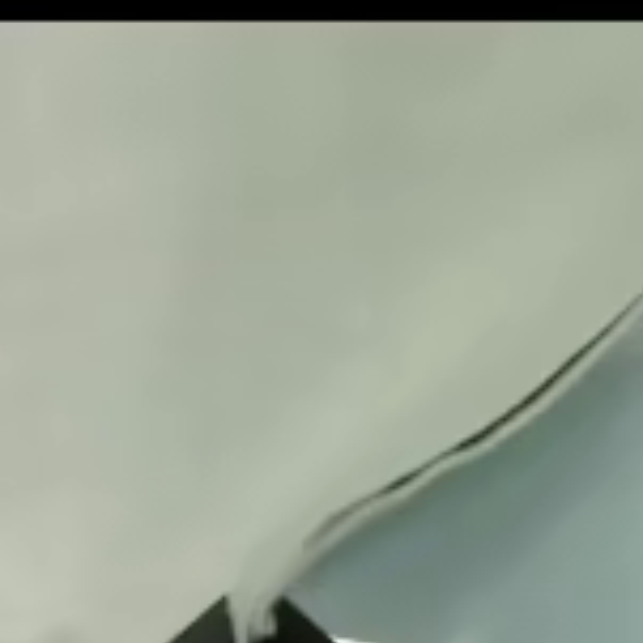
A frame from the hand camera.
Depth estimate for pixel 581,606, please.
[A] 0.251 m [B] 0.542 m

[A] 0.251 m

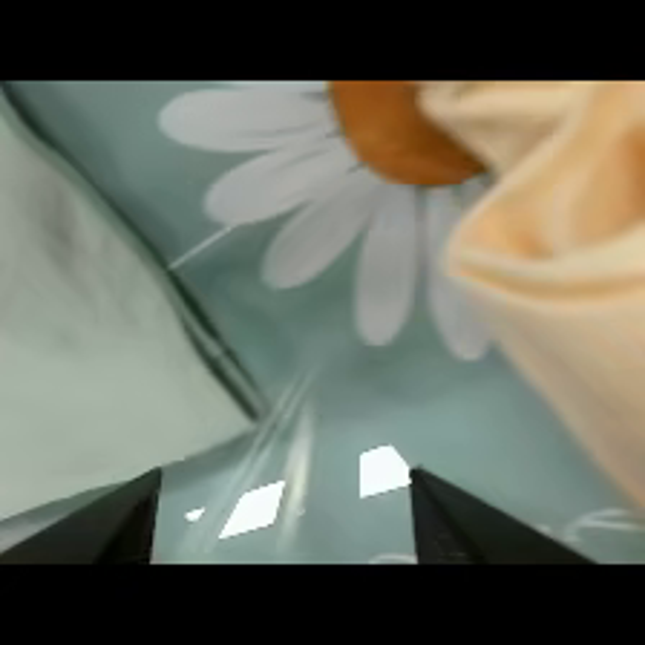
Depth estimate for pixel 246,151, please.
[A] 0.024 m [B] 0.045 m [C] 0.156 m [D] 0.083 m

[C] 0.156 m

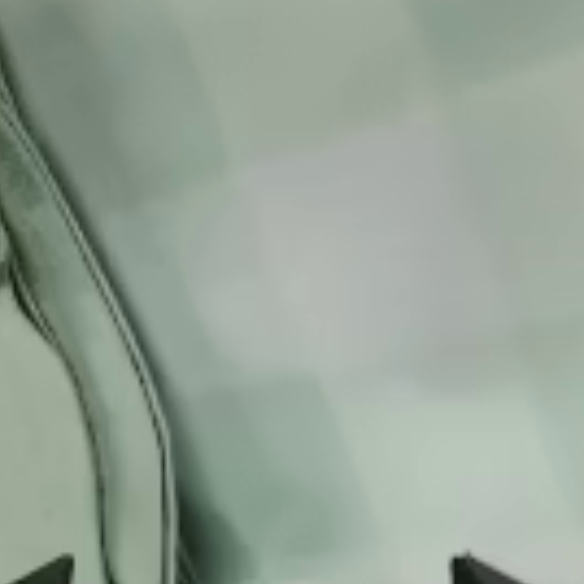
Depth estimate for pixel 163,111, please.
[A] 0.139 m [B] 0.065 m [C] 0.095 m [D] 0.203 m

[D] 0.203 m

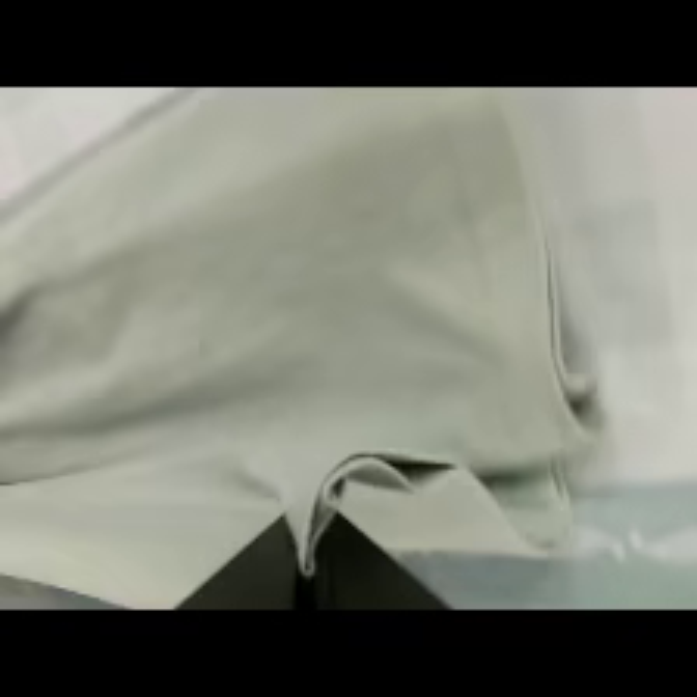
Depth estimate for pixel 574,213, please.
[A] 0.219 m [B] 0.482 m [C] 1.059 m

[A] 0.219 m

